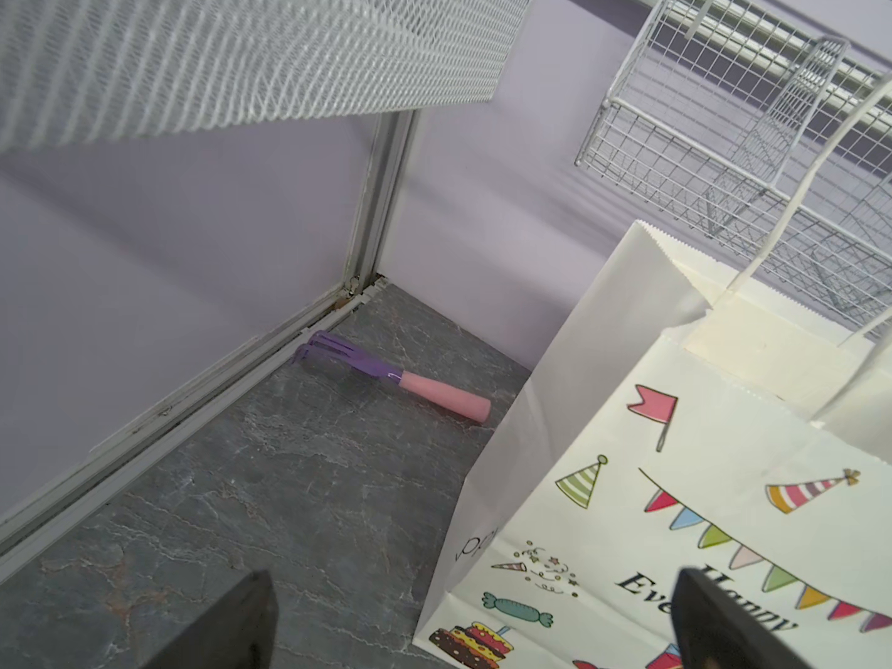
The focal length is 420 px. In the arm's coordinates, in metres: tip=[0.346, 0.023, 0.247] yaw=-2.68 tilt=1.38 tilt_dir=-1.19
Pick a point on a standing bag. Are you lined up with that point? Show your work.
Standing bag: at (769, 537)
Going straight down, the gripper lands: below the image
Error right in the image ≈ 0.136 m
Error up in the image ≈ 0.046 m
Image right, in the arm's axes = (cos(yaw), sin(yaw)) = (cos(-2.68), sin(-2.68)) = (-0.895, -0.445)
Image up, in the arm's axes = (-sin(yaw), cos(yaw)) = (0.445, -0.895)
Move = error right × image right + error up × image up = 0.136 × (-0.895, -0.445) + 0.046 × (0.445, -0.895) = (-0.101, -0.102) m
Goal = tip + move = (0.346, 0.023) + (-0.101, -0.102) = (0.245, -0.079) m
Distance to move = √((-0.101)² + (-0.102)²) = 0.144 m
Lined up (within 0.02 m)? 0.144 ≥ 0.02, so no
